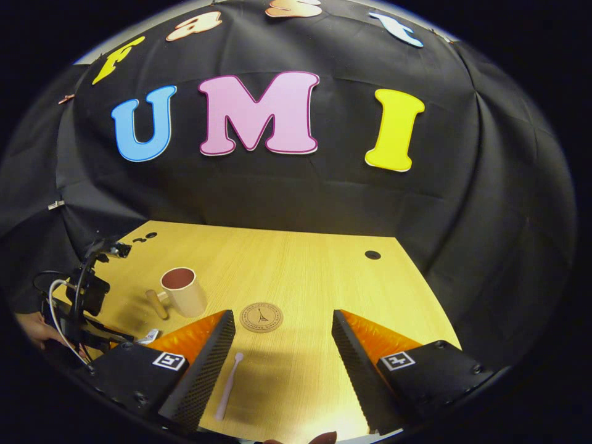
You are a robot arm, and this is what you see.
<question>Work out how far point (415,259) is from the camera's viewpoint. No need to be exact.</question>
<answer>736 mm</answer>
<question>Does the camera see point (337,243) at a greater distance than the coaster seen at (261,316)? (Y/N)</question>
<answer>Y</answer>
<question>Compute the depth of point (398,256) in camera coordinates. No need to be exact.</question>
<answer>560 mm</answer>
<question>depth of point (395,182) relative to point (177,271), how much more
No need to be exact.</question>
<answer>263 mm</answer>
